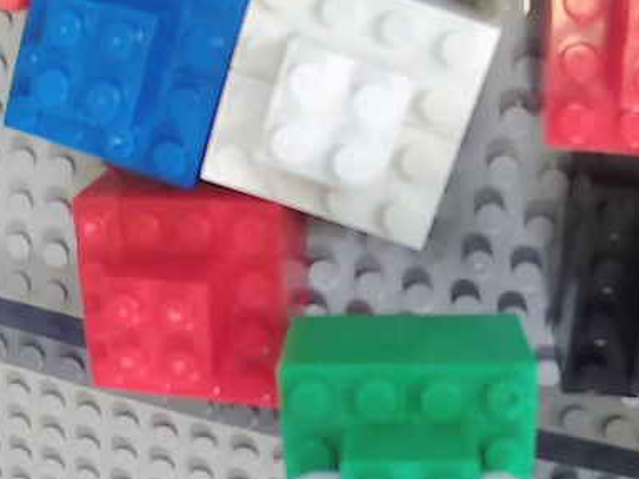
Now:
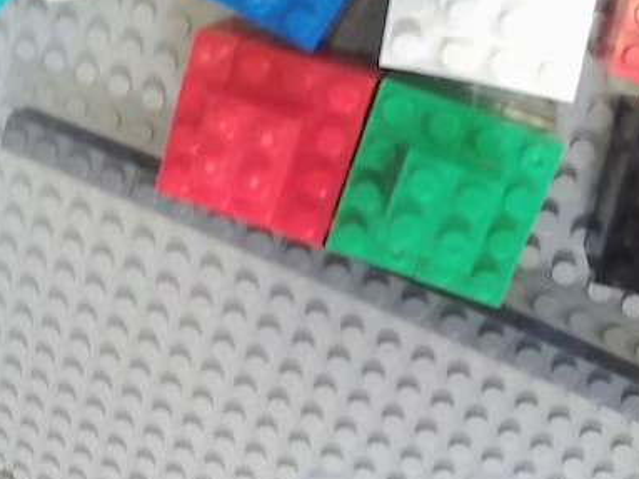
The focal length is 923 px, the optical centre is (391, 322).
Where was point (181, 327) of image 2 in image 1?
out of view
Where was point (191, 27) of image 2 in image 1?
[74, 170]
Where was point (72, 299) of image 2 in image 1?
[35, 476]
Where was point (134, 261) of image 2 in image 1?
[84, 432]
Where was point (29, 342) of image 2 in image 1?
out of view
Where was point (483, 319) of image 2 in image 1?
hidden
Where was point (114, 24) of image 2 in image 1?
out of view
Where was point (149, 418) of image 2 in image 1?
out of view
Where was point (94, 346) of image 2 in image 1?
out of view
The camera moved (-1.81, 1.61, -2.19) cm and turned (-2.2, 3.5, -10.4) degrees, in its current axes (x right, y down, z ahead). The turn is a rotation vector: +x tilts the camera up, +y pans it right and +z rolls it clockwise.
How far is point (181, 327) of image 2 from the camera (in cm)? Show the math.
In image 1: out of view, so can't triangulate
Estimated depth ≈ 19.4 cm
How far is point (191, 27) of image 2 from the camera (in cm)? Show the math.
In image 1: (74, 170)
Lens distortion: too large to triangulate
Estimated depth ≈ 16.5 cm
